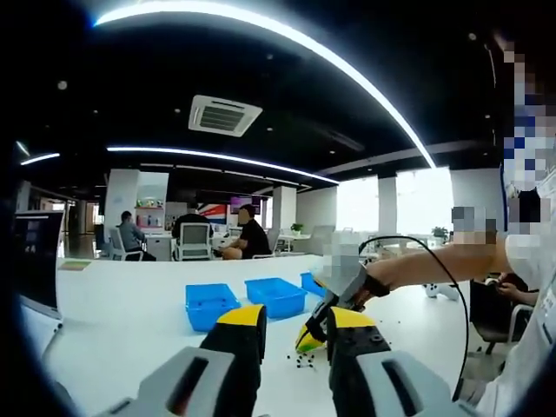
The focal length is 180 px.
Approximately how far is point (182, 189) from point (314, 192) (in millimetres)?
4133

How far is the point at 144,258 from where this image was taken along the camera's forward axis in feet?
6.307

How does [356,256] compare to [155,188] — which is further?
[155,188]

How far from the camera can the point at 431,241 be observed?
2.546 metres

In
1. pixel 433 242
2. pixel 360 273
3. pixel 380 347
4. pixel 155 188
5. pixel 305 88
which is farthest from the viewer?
pixel 155 188

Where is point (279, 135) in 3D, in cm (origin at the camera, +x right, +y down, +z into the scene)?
(-23.4, -169.9, 315.1)

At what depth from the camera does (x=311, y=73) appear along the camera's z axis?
5.123 ft

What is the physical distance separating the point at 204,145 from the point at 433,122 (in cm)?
436.9

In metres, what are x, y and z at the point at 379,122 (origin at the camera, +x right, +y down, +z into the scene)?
(1.478, -1.748, 2.487)

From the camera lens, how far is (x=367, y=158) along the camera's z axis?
4.081 meters

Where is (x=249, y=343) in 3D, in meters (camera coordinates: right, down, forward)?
(-0.019, 0.053, 0.069)

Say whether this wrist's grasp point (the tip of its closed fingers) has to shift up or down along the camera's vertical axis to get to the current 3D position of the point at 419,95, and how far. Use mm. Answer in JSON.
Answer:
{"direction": "up", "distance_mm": 1830}

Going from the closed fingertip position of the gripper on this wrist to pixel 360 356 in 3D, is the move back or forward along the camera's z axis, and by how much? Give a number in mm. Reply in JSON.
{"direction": "back", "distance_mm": 63}

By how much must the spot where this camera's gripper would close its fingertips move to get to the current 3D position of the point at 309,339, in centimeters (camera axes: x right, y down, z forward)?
(3.3, 14.0, 14.3)

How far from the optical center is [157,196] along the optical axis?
309.5 centimetres

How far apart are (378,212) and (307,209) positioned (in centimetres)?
230.2

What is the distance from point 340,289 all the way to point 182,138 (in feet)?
12.263

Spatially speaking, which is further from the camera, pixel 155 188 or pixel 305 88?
pixel 155 188

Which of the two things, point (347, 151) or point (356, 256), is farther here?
point (347, 151)

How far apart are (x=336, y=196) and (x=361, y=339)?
5.744m

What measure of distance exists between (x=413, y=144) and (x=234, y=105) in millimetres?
3533

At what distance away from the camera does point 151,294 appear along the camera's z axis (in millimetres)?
418

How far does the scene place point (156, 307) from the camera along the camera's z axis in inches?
14.04

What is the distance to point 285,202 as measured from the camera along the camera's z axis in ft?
18.622

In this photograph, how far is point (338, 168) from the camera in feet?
15.484

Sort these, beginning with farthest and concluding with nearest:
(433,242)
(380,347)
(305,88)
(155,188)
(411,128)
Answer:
(155,188), (433,242), (411,128), (305,88), (380,347)

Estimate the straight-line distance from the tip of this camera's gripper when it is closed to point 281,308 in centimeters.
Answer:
33.2
